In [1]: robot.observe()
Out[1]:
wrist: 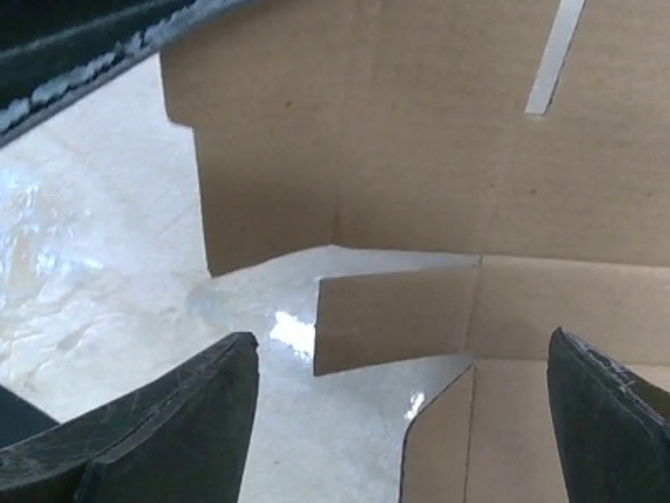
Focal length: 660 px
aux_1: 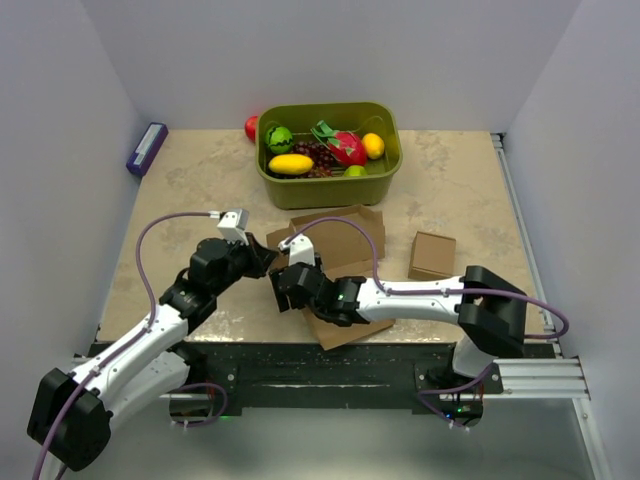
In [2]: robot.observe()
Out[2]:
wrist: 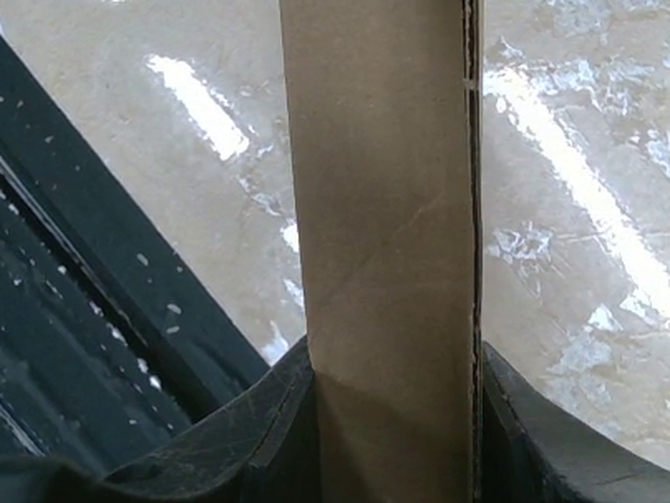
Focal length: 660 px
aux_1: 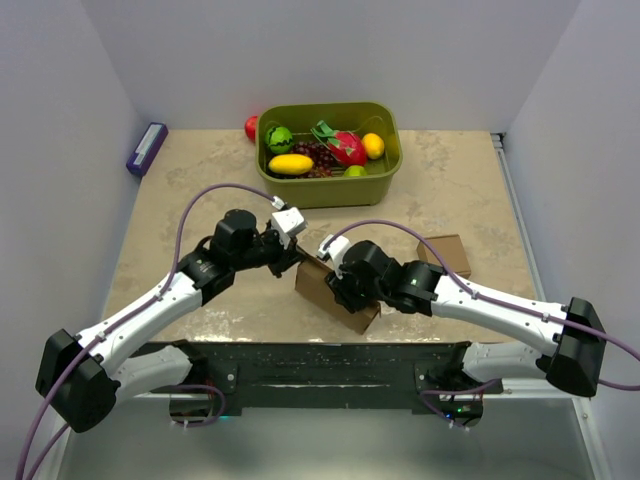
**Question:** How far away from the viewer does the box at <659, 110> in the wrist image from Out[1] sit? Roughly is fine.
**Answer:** 5 inches.

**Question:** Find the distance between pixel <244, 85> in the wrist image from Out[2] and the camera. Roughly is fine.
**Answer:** 11 inches.

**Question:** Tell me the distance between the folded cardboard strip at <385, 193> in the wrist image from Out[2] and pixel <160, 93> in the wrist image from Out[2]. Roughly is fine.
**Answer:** 7 inches.

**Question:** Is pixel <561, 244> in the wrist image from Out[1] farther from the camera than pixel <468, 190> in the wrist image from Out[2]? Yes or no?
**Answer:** Yes.

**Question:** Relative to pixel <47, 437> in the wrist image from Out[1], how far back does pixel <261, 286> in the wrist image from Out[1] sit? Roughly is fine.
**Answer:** 6 inches.

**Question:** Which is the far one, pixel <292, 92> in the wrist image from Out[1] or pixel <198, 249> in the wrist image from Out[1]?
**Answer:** Pixel <198, 249> in the wrist image from Out[1].

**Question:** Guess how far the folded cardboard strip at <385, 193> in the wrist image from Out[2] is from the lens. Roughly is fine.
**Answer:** 4 inches.

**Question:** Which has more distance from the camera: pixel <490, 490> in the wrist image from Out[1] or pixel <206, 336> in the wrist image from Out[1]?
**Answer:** Pixel <206, 336> in the wrist image from Out[1].

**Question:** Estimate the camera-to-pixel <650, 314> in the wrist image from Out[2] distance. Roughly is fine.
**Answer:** 10 inches.

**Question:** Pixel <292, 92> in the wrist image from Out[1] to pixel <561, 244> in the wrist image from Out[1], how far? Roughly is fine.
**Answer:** 3 inches.

